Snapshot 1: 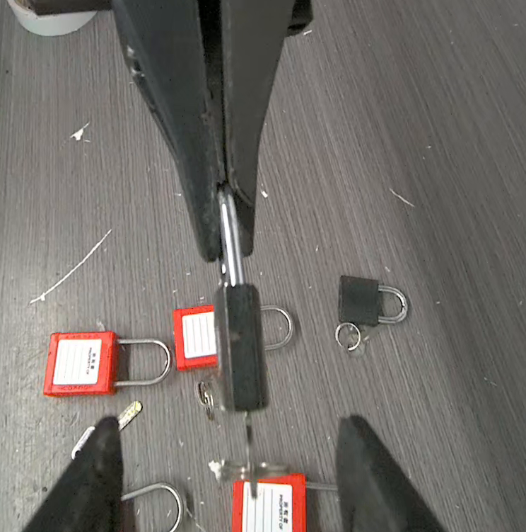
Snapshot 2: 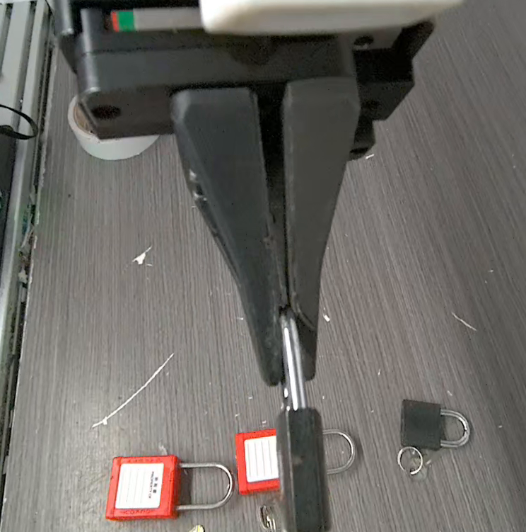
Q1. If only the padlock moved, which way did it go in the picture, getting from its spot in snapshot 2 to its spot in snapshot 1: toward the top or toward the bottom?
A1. toward the top

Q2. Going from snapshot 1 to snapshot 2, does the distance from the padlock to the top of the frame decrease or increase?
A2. increase

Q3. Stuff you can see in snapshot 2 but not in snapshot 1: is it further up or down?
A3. up

